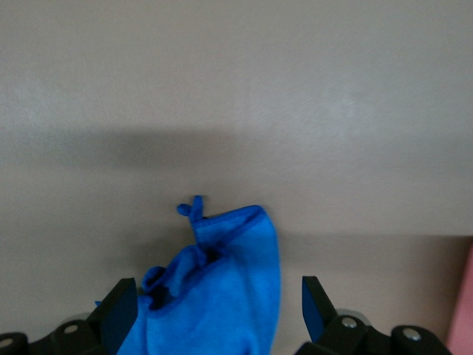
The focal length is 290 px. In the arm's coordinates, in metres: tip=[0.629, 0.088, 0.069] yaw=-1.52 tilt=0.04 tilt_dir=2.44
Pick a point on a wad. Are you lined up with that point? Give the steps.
Wad: at (222, 296)
Where the gripper would land: (226, 239)
Error right in the picture ≈ -0.002 m
Error up in the picture ≈ -0.035 m
Picture right, in the arm's axes = (cos(yaw), sin(yaw)) = (cos(-1.52), sin(-1.52)) = (0.051, -0.999)
Picture up, in the arm's axes = (-sin(yaw), cos(yaw)) = (0.999, 0.051)
Move = error right · picture right + error up · picture up = -0.002 · (0.051, -0.999) + (-0.035) · (0.999, 0.051) = (-0.035, 0.000) m
Target = tip + move = (0.629, 0.088) + (-0.035, 0.000) = (0.594, 0.088) m
Length of the move = √((-0.035)² + 0.000²) = 0.035 m
Lined up (within 0.02 m)? 0.035 ≥ 0.02, so no
